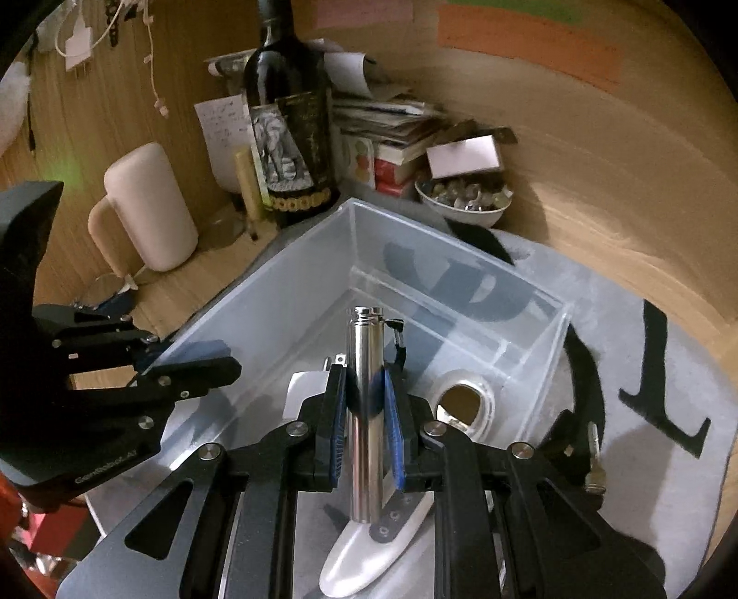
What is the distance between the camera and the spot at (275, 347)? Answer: 19.4 cm
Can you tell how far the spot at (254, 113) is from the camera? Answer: 18.9 cm
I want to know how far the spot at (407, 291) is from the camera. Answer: 21.8 cm
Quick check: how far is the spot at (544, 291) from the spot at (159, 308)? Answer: 34.9 cm
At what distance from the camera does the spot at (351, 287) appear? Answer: 24.0 cm
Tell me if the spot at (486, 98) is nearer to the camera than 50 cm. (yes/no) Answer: yes
